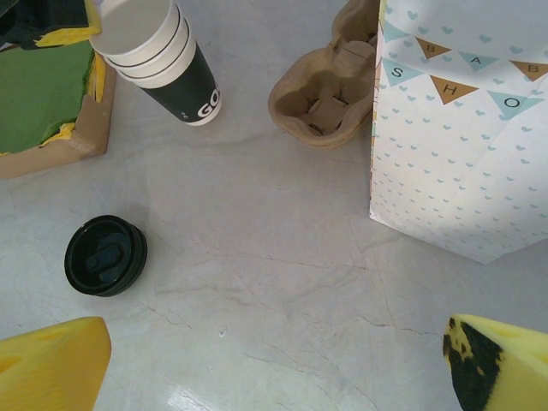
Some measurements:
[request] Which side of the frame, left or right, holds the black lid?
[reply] left
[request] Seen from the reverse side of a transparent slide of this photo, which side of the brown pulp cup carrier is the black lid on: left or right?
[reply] right
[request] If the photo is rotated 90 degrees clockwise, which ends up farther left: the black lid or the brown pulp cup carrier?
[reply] the black lid
